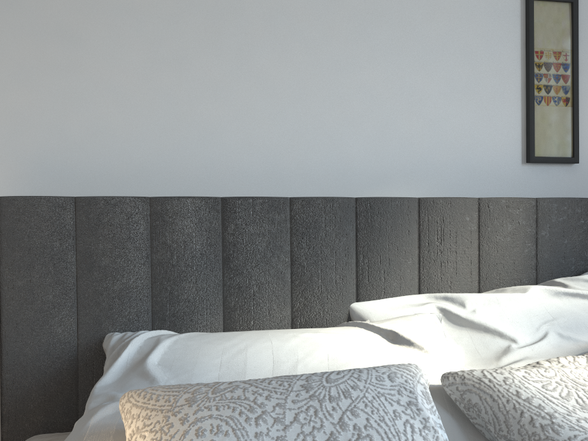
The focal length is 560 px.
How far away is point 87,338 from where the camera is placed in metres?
1.32

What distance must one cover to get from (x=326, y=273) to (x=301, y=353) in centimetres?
30

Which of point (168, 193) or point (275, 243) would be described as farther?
point (168, 193)

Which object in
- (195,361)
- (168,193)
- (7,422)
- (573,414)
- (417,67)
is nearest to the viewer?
(573,414)

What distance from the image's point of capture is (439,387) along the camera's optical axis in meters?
1.02

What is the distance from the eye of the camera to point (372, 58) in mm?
1599

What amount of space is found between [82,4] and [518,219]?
1275 millimetres

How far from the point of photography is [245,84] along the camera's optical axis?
1.54 m

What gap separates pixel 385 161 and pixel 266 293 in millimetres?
528

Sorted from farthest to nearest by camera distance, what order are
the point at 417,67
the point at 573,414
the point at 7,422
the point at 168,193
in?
the point at 417,67
the point at 168,193
the point at 7,422
the point at 573,414

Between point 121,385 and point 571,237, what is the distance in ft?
3.95

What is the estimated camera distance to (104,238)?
4.34 feet

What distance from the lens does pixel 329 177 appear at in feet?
5.19

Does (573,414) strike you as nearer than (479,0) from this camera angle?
Yes

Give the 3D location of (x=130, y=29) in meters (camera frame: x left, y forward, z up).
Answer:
(0.43, 1.49, 0.50)

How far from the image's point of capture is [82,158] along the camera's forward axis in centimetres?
147

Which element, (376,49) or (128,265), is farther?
(376,49)

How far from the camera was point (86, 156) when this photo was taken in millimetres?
1474

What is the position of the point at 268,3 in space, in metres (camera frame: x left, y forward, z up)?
(0.07, 1.55, 0.59)

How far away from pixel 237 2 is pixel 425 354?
1.04 meters

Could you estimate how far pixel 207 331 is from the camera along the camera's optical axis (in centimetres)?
137

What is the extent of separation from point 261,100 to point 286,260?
46cm

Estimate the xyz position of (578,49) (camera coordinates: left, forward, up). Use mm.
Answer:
(-857, 1687, 517)
